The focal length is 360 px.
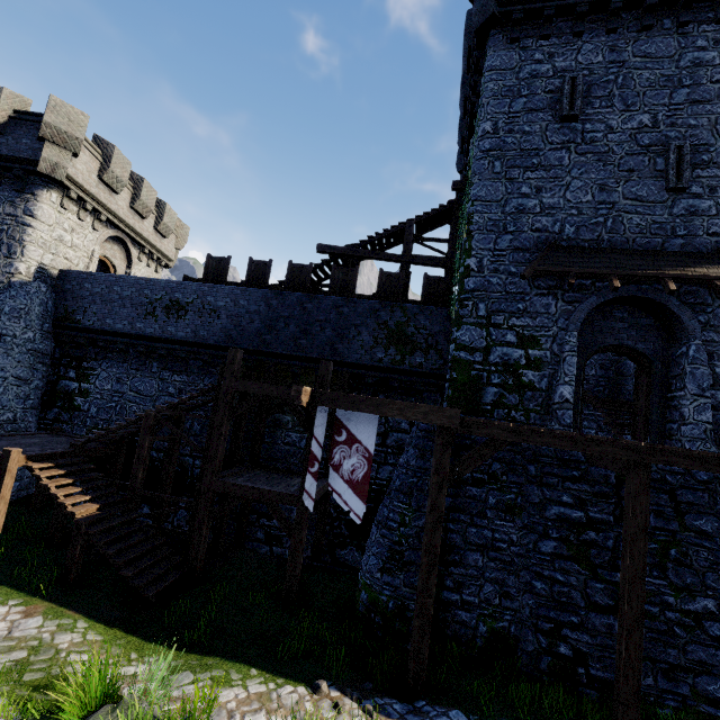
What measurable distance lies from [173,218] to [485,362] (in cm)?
2232

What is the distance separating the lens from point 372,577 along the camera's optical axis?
32.0ft

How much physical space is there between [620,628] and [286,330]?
12.9 meters

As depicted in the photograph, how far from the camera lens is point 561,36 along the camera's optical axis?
12281 millimetres

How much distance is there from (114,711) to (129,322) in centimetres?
1391

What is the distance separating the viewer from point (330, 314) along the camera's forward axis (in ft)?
47.3

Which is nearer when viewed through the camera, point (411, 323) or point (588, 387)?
point (411, 323)

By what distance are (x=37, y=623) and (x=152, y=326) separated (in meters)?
10.6

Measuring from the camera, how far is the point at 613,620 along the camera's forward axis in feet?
28.2

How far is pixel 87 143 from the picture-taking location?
1653cm

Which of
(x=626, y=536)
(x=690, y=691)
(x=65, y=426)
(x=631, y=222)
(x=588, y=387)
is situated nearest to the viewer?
(x=626, y=536)

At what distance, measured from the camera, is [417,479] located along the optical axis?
33.4 ft

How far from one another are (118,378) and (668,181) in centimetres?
2140

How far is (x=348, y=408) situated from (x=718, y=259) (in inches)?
438

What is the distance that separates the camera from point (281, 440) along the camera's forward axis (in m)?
14.5

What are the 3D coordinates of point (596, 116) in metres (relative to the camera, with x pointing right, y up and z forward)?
(7.63, 7.85, 11.60)

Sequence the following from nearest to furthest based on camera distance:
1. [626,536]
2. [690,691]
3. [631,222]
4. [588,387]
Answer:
[626,536] < [690,691] < [631,222] < [588,387]

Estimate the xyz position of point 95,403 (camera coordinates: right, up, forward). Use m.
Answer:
(-11.67, -1.91, 15.85)

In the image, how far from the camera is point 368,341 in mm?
14055

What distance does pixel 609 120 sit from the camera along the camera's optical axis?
37.7 feet

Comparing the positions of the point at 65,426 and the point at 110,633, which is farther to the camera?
the point at 65,426

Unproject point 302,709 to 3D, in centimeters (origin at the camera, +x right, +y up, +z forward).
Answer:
(-107, -644, 663)

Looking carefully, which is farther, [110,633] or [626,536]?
[110,633]
